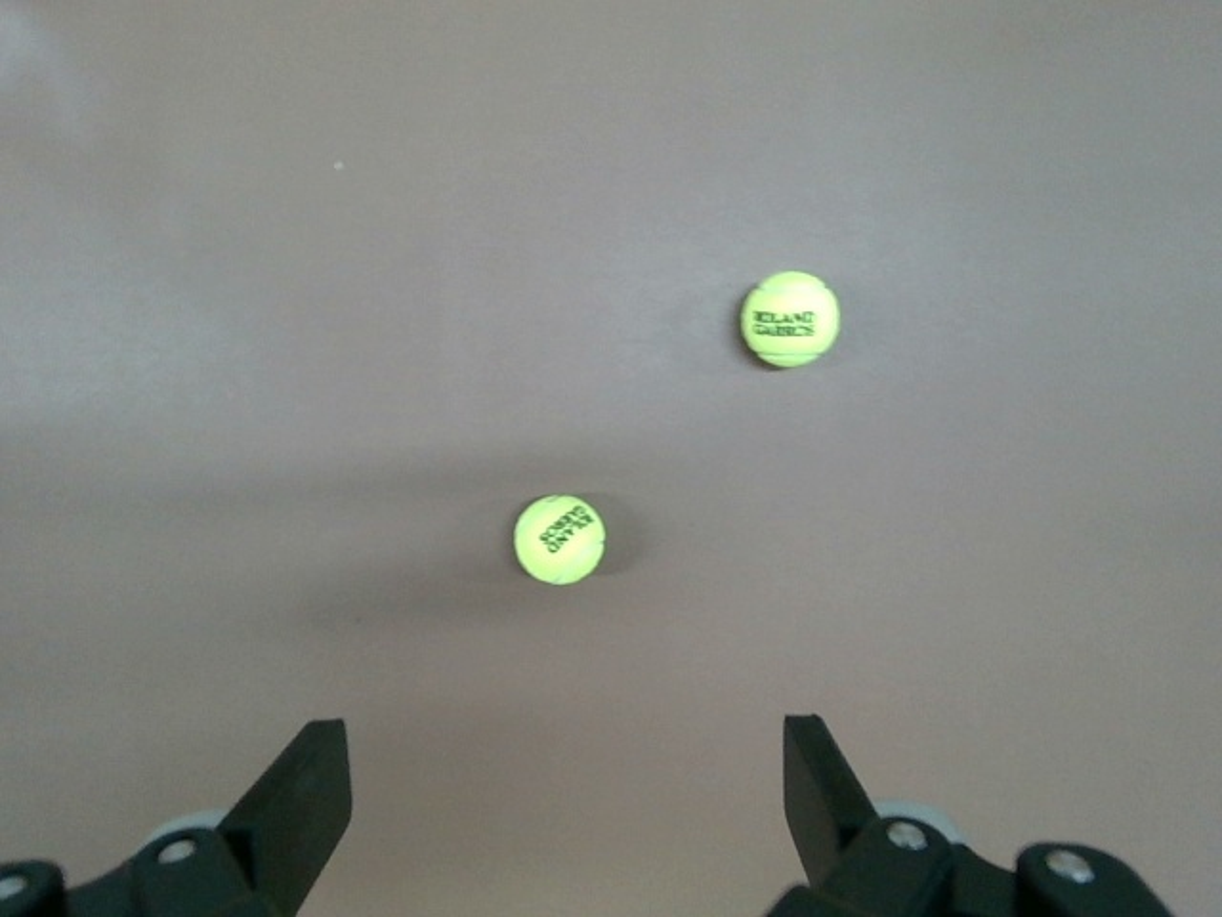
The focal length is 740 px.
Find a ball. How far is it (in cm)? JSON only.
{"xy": [791, 314], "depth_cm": 51.7}
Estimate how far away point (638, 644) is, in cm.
61.4
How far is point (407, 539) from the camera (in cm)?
60.6
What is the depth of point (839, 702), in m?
0.618
